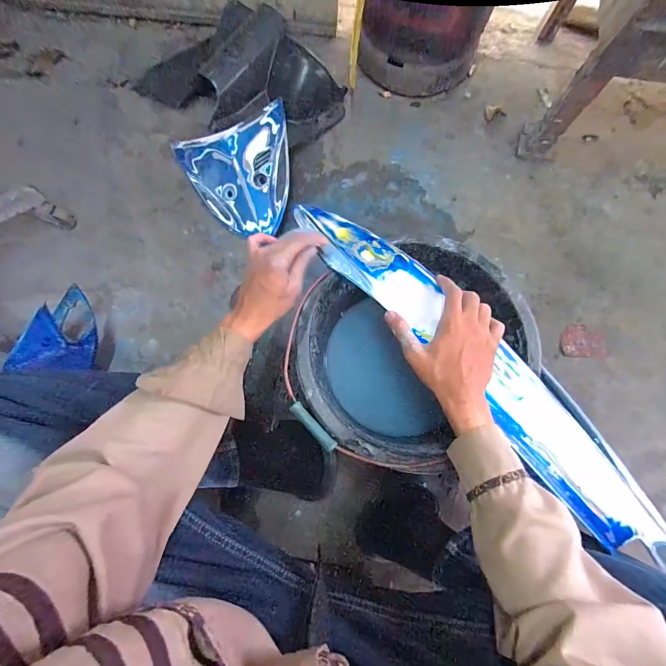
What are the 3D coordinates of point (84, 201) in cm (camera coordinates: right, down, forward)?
(-55.8, -29.5, 79.5)

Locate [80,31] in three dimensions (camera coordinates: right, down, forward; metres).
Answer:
(-0.734, -0.876, 1.038)

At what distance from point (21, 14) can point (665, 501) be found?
2049mm

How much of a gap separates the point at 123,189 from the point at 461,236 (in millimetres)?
802

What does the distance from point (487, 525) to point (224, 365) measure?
0.323m

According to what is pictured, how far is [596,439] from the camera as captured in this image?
469 millimetres

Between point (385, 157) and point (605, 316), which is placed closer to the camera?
point (605, 316)

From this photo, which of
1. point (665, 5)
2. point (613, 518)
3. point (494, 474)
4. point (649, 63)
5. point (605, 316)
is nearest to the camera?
point (494, 474)

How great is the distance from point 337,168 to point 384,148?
132 mm

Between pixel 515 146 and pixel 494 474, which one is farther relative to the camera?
pixel 515 146

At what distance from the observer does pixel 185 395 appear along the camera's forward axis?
1.254 feet

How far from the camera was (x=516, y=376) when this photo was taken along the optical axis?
45.0 cm

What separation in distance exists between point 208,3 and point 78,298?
873 millimetres

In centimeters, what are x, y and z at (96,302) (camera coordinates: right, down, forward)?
(-49.0, -6.4, 73.4)

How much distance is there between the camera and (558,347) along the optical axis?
76.5 cm

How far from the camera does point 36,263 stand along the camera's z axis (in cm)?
75.1

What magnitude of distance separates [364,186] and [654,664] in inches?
33.03

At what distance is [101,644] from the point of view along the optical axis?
19.1cm

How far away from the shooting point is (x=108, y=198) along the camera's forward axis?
817mm

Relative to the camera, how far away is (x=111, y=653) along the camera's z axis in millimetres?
191

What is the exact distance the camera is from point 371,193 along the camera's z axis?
0.828 metres

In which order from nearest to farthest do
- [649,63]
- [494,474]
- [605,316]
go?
[494,474] → [649,63] → [605,316]

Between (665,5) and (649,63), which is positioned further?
(649,63)
